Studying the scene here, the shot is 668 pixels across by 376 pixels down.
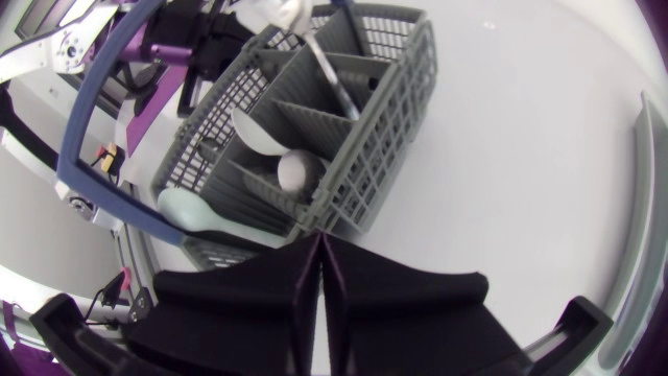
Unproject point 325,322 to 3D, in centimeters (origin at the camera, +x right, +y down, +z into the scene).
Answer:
(0.1, 13.0, 18.3)

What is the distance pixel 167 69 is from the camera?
0.652m

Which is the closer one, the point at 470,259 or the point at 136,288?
the point at 470,259

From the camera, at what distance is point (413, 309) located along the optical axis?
0.038 m

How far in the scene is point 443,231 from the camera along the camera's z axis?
18.1cm

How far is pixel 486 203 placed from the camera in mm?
174

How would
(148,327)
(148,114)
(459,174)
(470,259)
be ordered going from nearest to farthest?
1. (148,327)
2. (470,259)
3. (459,174)
4. (148,114)

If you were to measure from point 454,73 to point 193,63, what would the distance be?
287 mm

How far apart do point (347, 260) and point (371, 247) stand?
143mm

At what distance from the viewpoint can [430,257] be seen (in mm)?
177

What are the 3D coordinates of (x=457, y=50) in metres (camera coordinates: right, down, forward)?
(0.178, -0.167, 0.248)

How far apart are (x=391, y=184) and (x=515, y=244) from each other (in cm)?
12.9

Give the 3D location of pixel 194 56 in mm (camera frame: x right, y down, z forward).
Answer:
(-123, -113, 180)

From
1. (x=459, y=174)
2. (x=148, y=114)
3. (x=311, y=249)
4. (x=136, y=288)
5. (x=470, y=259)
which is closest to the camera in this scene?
(x=311, y=249)

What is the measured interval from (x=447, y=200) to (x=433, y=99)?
0.115 metres

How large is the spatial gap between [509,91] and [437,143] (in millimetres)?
124

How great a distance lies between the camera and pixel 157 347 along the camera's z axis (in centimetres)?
2.6

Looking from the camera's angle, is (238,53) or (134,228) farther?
(134,228)

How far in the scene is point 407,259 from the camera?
18.4cm

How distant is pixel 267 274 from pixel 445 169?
0.197m

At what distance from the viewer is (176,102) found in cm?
47.7

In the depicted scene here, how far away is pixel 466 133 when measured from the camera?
20.6 centimetres

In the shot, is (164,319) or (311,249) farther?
(311,249)
